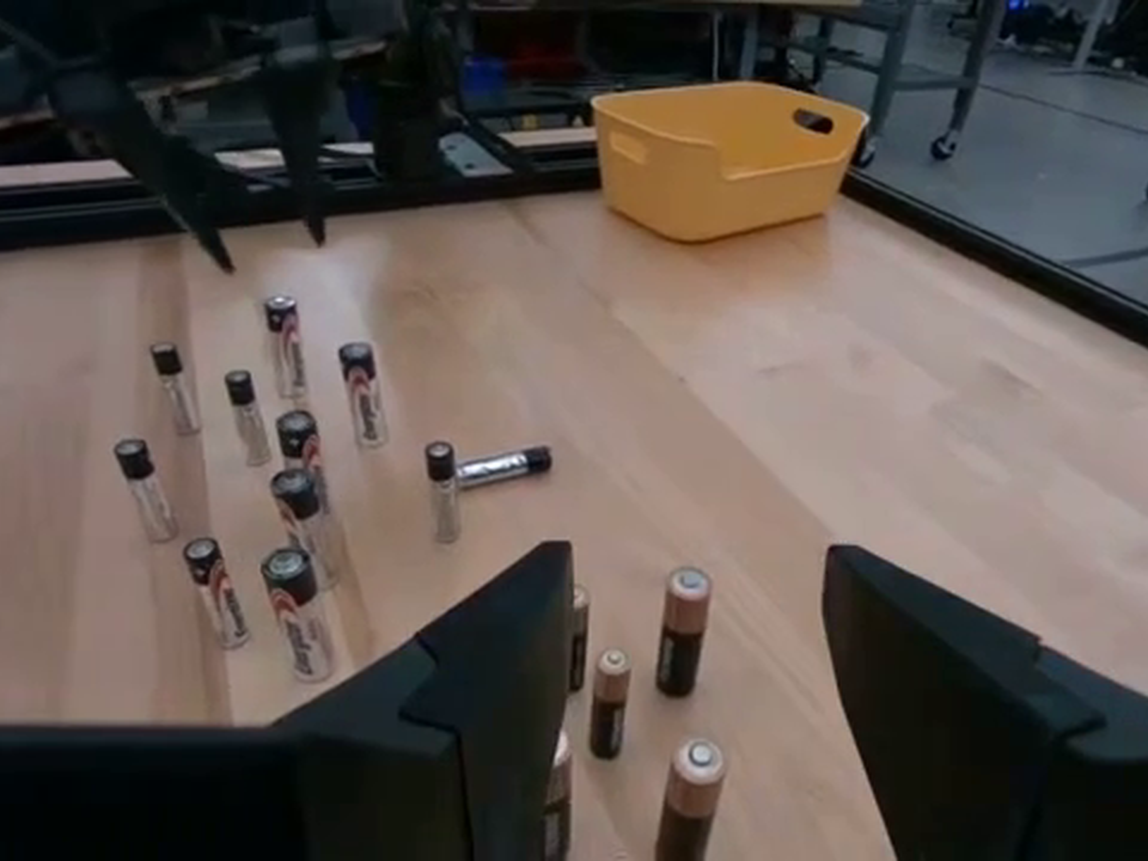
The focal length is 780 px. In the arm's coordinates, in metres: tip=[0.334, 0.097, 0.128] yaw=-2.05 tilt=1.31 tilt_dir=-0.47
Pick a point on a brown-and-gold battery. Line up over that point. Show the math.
Brown-and-gold battery: pixel (699, 768)
Where the gripper would land: below the image
Error right in the image ≈ 0.005 m
Error up in the image ≈ 0.026 m
Image right, in the arm's axes = (cos(yaw), sin(yaw)) = (cos(-2.05), sin(-2.05)) = (-0.461, -0.887)
Image up, in the arm's axes = (-sin(yaw), cos(yaw)) = (0.887, -0.461)
Move = error right × image right + error up × image up = 0.005 × (-0.461, -0.887) + 0.026 × (0.887, -0.461) = (0.021, -0.016) m
Target = tip + move = (0.334, 0.097) + (0.021, -0.016) = (0.355, 0.081) m
Distance to move = √(0.021² + (-0.016)²) = 0.026 m
Lined up before the move (within 0.02 m)? 0.026 ≥ 0.02, so no
